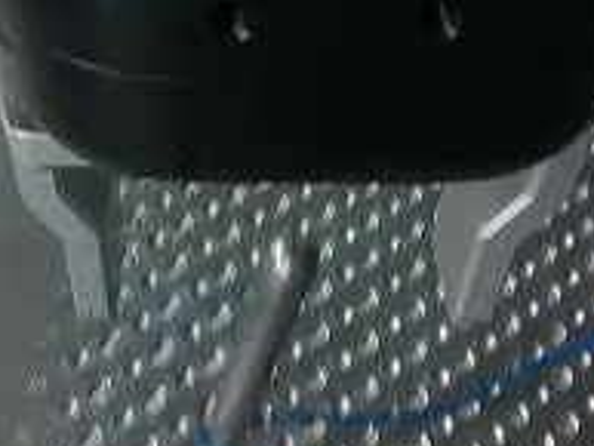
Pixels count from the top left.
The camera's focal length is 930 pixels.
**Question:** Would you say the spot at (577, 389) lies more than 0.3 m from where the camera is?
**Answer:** yes

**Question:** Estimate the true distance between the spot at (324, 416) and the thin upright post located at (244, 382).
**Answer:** 0.124 m

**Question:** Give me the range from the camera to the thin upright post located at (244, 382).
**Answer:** 0.234 m

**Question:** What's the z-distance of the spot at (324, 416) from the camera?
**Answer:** 0.352 m

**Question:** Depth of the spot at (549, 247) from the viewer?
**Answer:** 0.428 m

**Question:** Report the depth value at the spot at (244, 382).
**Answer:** 0.234 m

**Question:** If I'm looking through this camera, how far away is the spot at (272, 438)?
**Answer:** 0.342 m

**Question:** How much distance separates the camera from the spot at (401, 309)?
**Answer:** 0.389 m

